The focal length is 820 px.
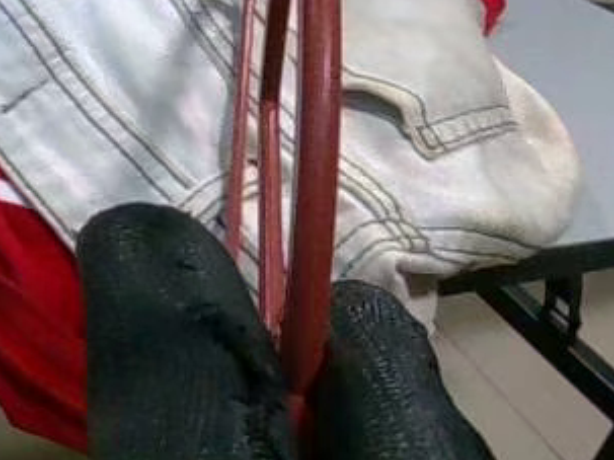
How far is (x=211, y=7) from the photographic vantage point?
270 millimetres

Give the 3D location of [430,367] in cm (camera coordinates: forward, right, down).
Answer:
(7.6, 1.1, 1.3)

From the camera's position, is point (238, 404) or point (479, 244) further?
point (479, 244)

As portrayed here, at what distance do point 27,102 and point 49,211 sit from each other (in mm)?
36

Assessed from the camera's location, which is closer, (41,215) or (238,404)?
(238,404)

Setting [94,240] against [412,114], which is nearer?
[94,240]

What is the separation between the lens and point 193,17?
0.859 ft

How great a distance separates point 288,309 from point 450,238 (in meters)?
0.173

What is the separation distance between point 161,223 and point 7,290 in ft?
0.436

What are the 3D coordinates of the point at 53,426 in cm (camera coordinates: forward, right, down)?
(20.6, -6.6, 5.1)

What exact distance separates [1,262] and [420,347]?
15.7 centimetres

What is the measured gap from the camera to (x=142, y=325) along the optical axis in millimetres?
70

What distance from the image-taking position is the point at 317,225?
7.4cm

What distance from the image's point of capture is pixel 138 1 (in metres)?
0.258

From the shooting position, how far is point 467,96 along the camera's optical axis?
11.40 inches

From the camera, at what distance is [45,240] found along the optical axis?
220 millimetres

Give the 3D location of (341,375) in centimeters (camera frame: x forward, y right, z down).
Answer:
(7.2, 0.3, 1.3)

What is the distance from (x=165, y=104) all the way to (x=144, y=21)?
3.3 centimetres

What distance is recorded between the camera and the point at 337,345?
3.01 inches

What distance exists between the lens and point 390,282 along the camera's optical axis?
22.7 cm
